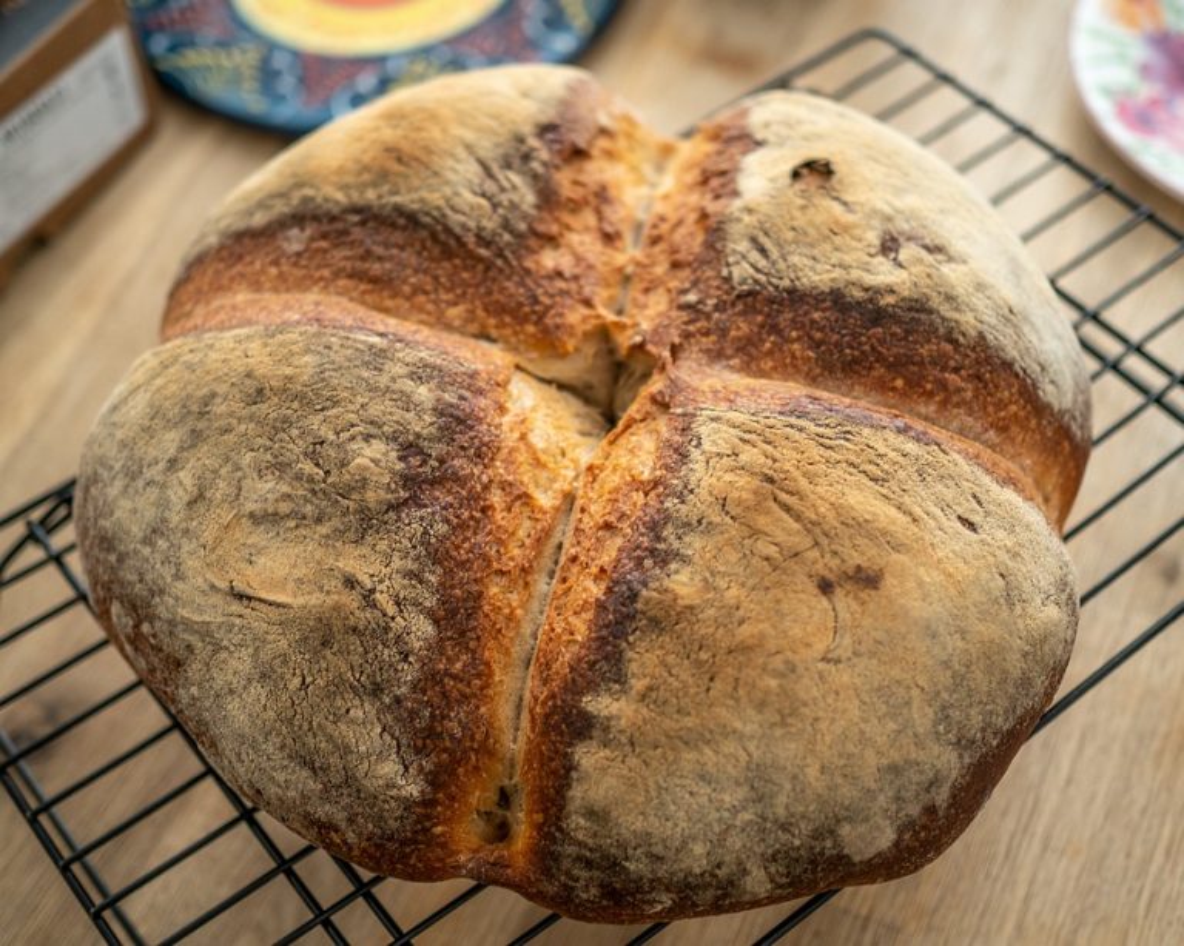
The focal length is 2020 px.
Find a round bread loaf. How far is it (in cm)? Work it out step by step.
Location: (602, 498)
Endpoints: (85, 467), (1056, 521)
Size in pixels = √((1056 − 85)² + (521 − 467)²) = 973 px
True size ≈ 25.0 cm
Depth = focal length × true size / size in pixels = 2020 × 25.0 / 973 = 51.9 cm
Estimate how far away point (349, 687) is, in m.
0.502
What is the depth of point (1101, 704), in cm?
62.9
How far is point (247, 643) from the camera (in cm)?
51.3
